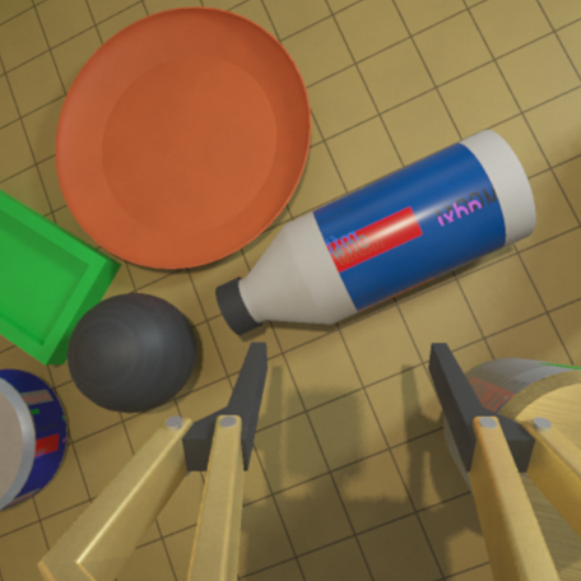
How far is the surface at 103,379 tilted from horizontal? about 23°
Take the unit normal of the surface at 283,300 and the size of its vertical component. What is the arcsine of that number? about 51°
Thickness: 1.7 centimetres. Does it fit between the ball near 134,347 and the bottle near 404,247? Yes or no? yes
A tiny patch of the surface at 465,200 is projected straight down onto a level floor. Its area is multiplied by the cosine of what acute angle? about 10°
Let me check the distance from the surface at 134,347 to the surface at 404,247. about 14.0 centimetres
